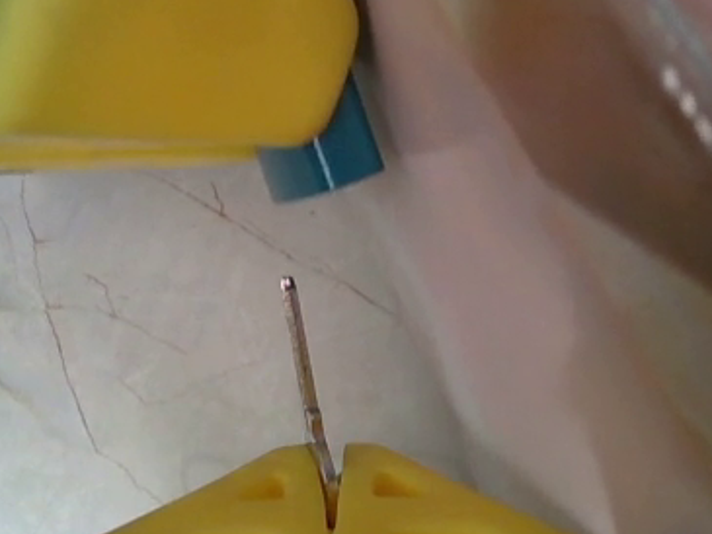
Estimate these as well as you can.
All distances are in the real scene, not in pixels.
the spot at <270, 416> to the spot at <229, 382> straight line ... 0.01 metres.
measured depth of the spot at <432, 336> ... 0.14 metres.
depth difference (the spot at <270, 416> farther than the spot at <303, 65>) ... 0.06 metres.
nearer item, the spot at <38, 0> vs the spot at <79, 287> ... The spot at <38, 0>.
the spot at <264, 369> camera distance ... 0.15 metres.
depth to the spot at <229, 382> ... 0.15 metres.
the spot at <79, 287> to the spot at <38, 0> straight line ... 0.11 metres.
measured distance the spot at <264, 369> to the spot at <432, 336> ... 0.03 metres.
